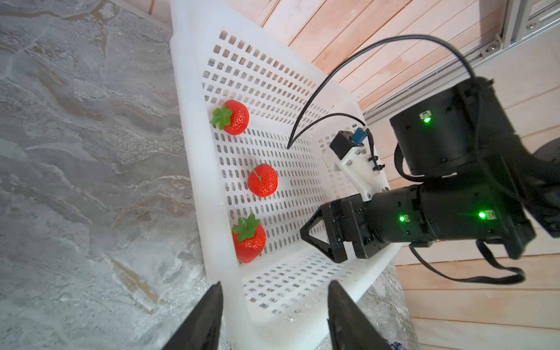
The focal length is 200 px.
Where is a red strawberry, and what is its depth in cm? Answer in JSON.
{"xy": [263, 178], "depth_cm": 23.6}
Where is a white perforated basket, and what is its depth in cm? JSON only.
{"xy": [230, 62], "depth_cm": 20.4}
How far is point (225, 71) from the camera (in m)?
0.21
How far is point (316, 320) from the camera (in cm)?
14.0
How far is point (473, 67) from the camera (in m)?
0.49
